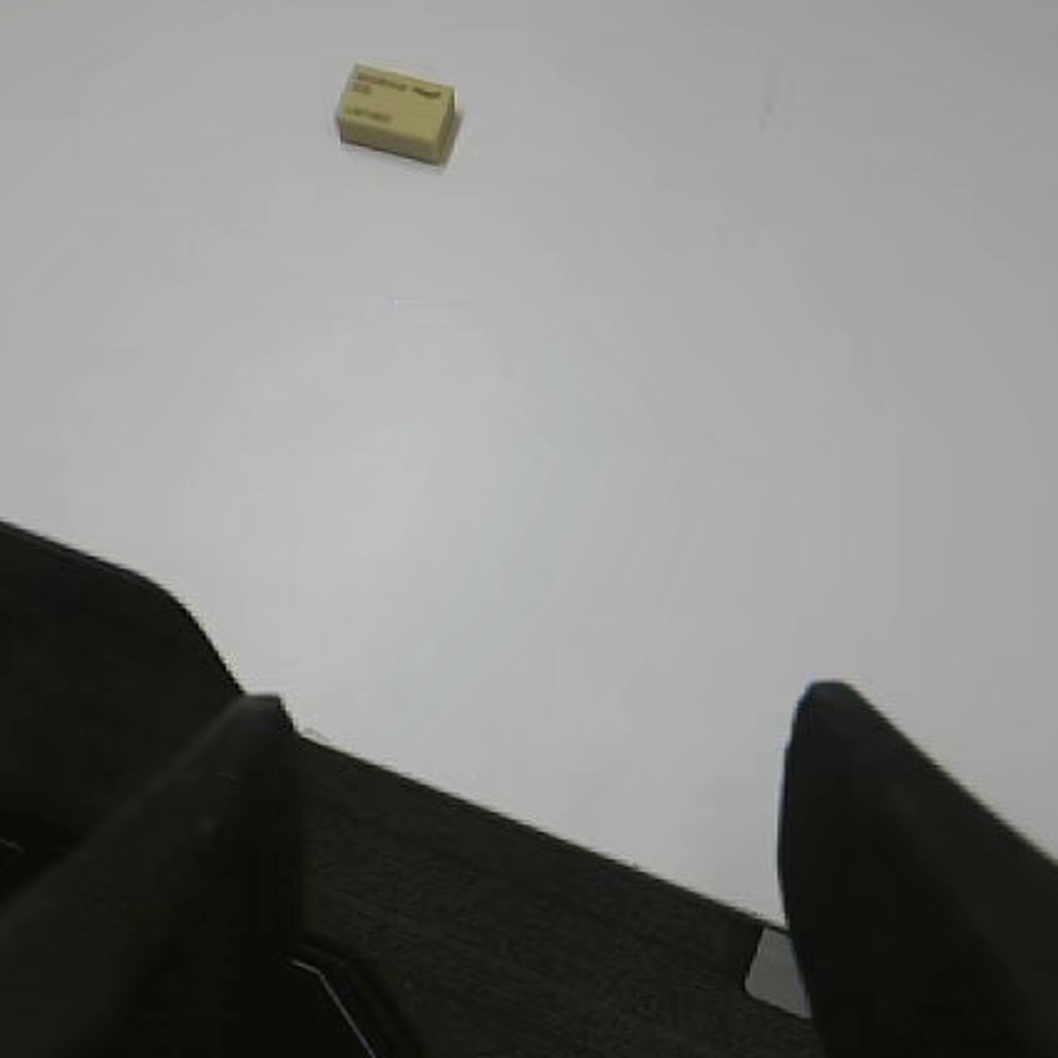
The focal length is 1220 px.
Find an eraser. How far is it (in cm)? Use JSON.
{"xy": [393, 113], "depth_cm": 36.2}
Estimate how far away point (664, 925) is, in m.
0.935
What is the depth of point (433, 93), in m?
0.364
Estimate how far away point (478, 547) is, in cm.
32.7
